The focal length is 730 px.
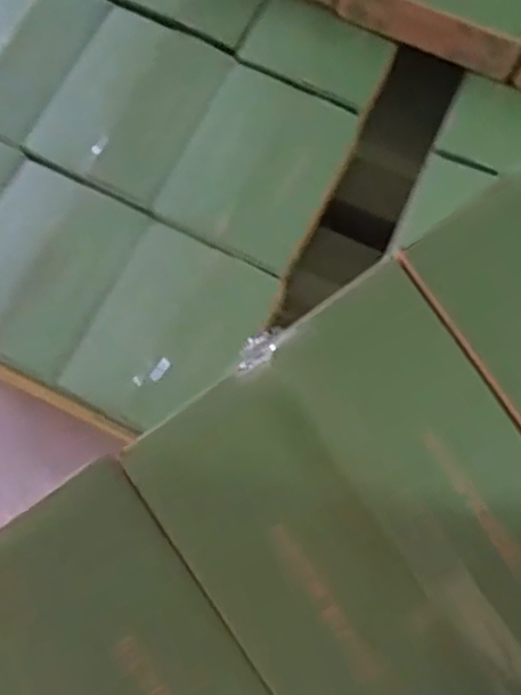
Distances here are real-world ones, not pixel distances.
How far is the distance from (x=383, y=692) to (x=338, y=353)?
0.18 metres

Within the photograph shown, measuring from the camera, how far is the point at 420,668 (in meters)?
0.38

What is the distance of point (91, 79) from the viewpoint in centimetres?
101.3

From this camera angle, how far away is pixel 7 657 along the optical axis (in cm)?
37.7

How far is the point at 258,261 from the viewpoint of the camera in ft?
3.10

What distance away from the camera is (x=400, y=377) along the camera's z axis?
0.41 metres

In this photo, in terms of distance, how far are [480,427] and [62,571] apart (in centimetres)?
23.6

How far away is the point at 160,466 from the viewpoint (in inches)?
15.51

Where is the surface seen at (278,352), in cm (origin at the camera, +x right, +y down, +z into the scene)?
(1.0, 0.2, 39.6)

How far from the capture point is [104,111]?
998mm

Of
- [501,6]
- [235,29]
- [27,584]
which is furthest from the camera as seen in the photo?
[235,29]

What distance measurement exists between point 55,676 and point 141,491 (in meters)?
0.10

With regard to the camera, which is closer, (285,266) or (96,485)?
(96,485)

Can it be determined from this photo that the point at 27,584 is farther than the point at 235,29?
No

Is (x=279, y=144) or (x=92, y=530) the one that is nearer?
(x=92, y=530)

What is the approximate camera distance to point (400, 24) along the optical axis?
39.12 inches

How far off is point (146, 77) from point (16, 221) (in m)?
0.27

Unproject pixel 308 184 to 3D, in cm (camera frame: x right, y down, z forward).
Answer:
(6.5, -22.3, 99.2)

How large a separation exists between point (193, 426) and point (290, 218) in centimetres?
63.7

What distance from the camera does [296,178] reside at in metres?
0.99

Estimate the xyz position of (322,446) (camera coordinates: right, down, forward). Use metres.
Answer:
(0.033, 0.053, 0.394)

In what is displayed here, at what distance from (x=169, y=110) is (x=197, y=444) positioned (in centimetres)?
70.0

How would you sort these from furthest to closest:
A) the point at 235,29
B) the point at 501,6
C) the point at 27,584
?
the point at 235,29, the point at 501,6, the point at 27,584
